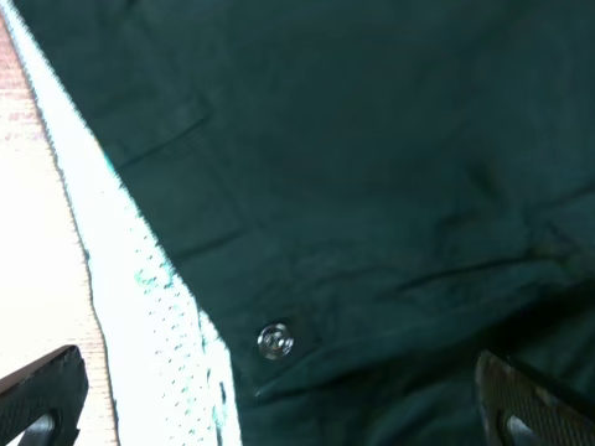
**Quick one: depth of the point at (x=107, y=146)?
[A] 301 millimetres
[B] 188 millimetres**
B

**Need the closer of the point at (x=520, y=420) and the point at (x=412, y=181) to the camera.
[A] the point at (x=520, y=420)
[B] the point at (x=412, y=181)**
A

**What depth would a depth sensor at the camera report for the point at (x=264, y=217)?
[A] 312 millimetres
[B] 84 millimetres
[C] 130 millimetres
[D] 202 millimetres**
D

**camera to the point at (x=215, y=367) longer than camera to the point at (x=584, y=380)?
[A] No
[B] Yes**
A

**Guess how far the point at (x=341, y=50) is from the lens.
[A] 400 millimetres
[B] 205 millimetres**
B

